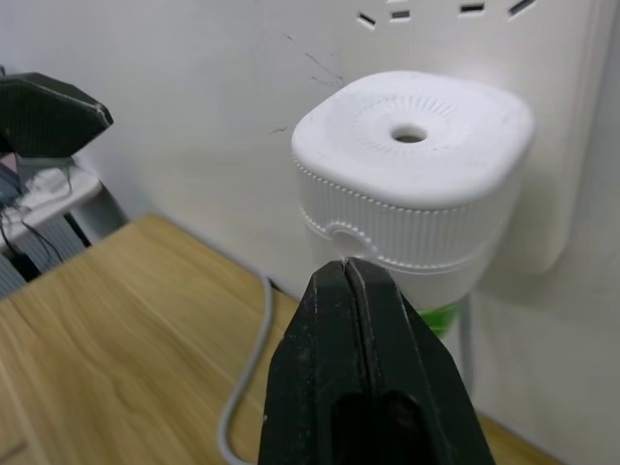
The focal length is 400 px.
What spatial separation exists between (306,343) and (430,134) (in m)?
0.07

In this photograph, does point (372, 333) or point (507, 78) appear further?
point (507, 78)

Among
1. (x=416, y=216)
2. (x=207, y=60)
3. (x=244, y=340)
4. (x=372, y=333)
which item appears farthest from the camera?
(x=244, y=340)

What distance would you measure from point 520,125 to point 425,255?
0.154 feet

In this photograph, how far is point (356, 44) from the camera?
0.509 feet

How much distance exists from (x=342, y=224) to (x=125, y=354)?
14.31 inches

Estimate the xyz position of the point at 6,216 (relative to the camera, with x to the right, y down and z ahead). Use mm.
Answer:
(-569, -29, 731)

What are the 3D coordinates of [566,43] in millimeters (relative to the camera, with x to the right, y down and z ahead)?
(76, -56, 114)

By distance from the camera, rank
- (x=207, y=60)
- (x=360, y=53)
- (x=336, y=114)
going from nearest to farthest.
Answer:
1. (x=336, y=114)
2. (x=360, y=53)
3. (x=207, y=60)

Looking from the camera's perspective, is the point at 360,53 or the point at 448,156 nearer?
the point at 448,156

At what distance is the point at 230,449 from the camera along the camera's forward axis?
294 millimetres

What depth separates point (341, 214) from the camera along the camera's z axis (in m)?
0.10

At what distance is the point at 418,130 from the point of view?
0.11 meters

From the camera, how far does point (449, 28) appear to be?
0.426ft

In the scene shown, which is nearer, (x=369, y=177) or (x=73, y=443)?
(x=369, y=177)

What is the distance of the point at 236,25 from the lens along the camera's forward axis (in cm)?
24.1

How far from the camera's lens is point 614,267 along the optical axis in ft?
0.53

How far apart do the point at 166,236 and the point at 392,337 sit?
1.665 ft

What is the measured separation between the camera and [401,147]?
10.2cm

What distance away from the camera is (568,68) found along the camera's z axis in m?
0.12

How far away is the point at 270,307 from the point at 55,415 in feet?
0.69

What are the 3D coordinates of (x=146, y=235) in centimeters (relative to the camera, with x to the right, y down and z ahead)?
(-22.5, 0.4, 54.1)
